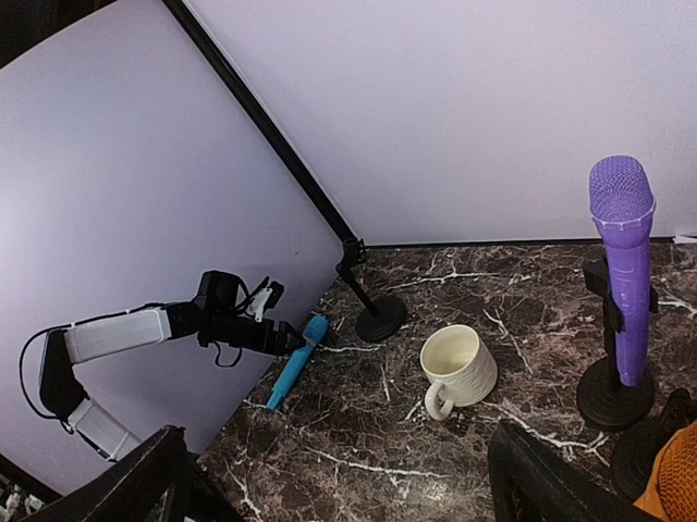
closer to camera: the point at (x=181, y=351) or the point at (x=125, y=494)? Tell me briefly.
The point at (x=125, y=494), it seems.
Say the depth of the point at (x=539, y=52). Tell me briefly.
Somewhere near 43.3 cm.
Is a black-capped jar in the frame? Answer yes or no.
No
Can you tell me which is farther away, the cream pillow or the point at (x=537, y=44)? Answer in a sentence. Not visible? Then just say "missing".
missing
